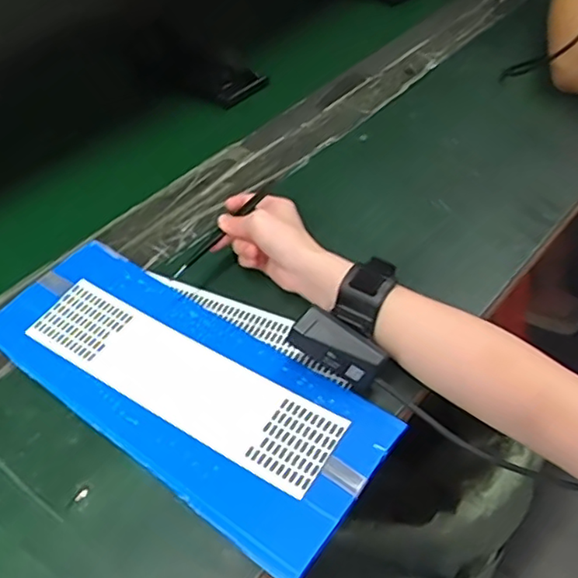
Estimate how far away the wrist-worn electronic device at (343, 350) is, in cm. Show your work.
Opposite edges: (298, 320), (377, 376)
Actual size ≈ 7.1 cm
Size in the image = √((377 − 298)² + (376 − 320)²) = 97 px
Focal length ≈ 610 px
Depth = focal length × actual size / size in the image = 610 × 7.1 / 97 = 44.6 cm
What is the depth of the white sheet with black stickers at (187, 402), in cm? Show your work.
Opposite edges: (51, 306), (325, 464)
Actual size ≈ 24.0 cm
Size in the image = √((325 − 51)² + (464 − 306)²) = 316 px
Depth = focal length × actual size / size in the image = 610 × 24.0 / 316 = 46.3 cm
